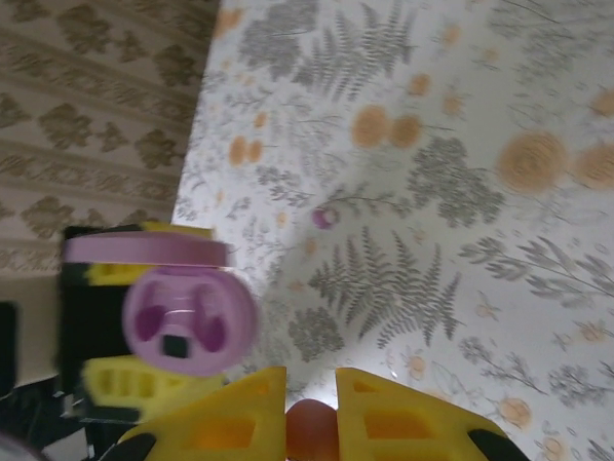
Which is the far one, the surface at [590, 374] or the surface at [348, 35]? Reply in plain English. Probably the surface at [348, 35].
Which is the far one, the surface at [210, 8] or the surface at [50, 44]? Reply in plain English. Probably the surface at [210, 8].
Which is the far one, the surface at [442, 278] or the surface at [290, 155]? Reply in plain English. Probably the surface at [290, 155].
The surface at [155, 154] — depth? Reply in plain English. 68.8 cm from the camera.
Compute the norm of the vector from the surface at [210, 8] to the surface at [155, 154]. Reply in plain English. My estimate is 26.6 cm.
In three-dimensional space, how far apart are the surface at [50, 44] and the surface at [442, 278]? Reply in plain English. Approximately 60.3 cm.
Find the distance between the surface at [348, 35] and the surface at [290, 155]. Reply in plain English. About 13.6 cm.
